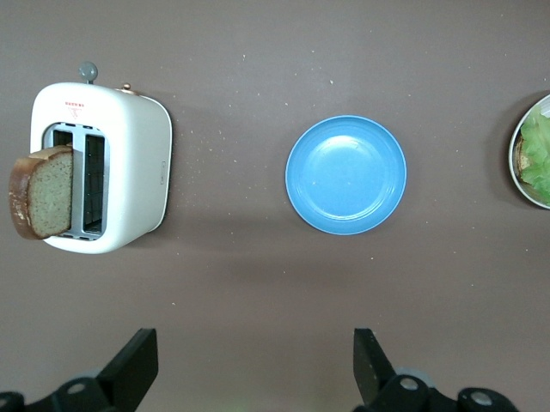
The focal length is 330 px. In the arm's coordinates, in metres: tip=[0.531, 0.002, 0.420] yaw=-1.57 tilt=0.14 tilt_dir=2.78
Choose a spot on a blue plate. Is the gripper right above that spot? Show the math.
Blue plate: pixel (345, 174)
Where the gripper would land: (284, 191)
Gap right in the image ≈ 0.105 m
Gap up in the image ≈ 0.028 m
Image right, in the arm's axes = (cos(yaw), sin(yaw)) = (cos(-1.57), sin(-1.57)) = (0.001, -1.000)
Image up, in the arm's axes = (-sin(yaw), cos(yaw)) = (1.000, 0.001)
Move = gap right × image right + gap up × image up = 0.105 × (0.001, -1.000) + 0.028 × (1.000, 0.001) = (0.028, -0.105) m
Goal = tip + move = (0.531, 0.002) + (0.028, -0.105) = (0.559, -0.103) m
Distance to move = √(0.028² + (-0.105)²) = 0.109 m
Lined up (within 0.02 m)? 0.109 ≥ 0.02, so no
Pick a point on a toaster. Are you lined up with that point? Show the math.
Toaster: pixel (129, 167)
Where the gripper would land: (284, 191)
Gap right in the image ≈ -0.195 m
Gap up in the image ≈ 0.059 m
Image right, in the arm's axes = (cos(yaw), sin(yaw)) = (cos(-1.57), sin(-1.57)) = (0.001, -1.000)
Image up, in the arm's axes = (-sin(yaw), cos(yaw)) = (1.000, 0.001)
Move = gap right × image right + gap up × image up = -0.195 × (0.001, -1.000) + 0.059 × (1.000, 0.001) = (0.059, 0.195) m
Goal = tip + move = (0.531, 0.002) + (0.059, 0.195) = (0.590, 0.197) m
Distance to move = √(0.059² + 0.195²) = 0.204 m
Lined up (within 0.02 m)? 0.204 ≥ 0.02, so no
